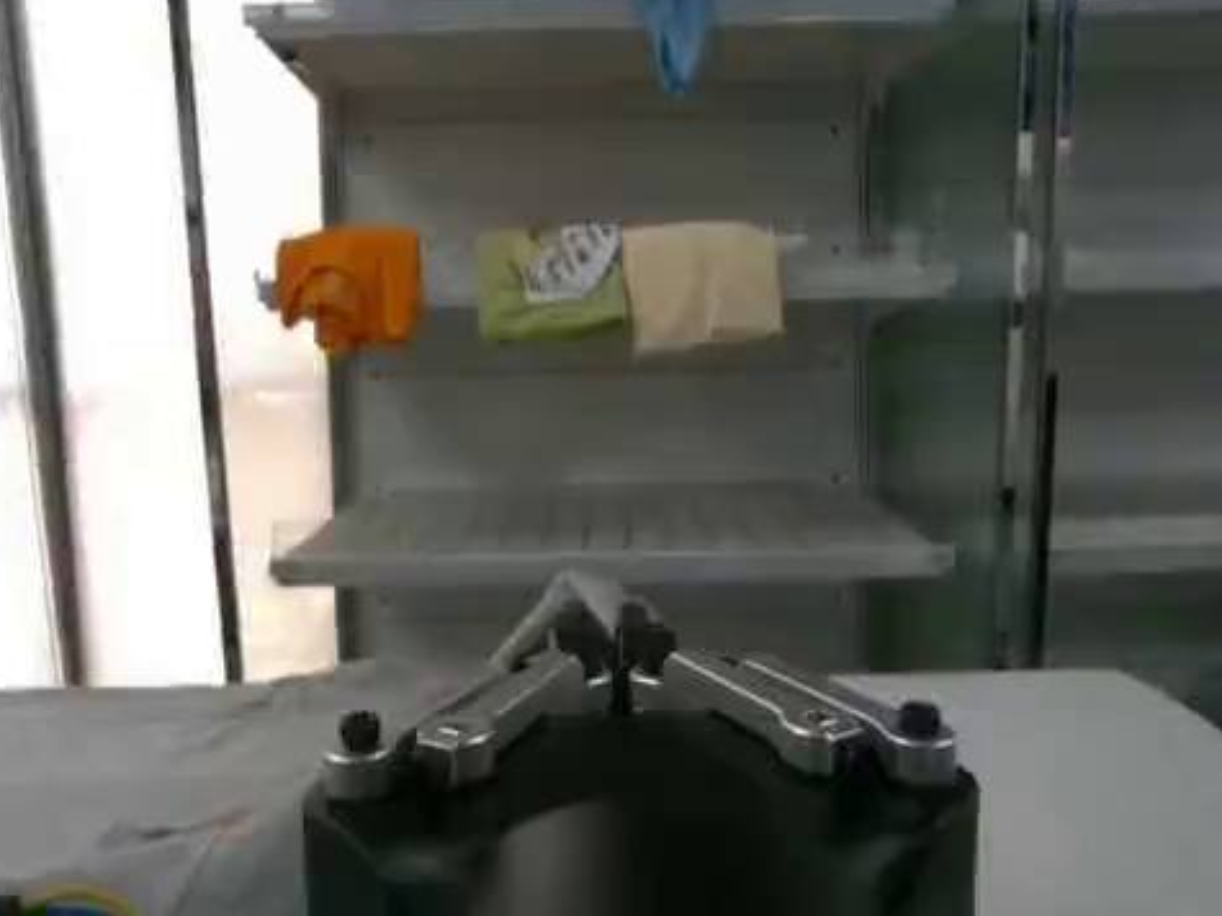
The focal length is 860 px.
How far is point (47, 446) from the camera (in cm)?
176.1
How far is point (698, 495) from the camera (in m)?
1.406
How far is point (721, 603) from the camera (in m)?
1.486
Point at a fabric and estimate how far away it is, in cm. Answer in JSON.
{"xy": [703, 286], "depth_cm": 107.0}
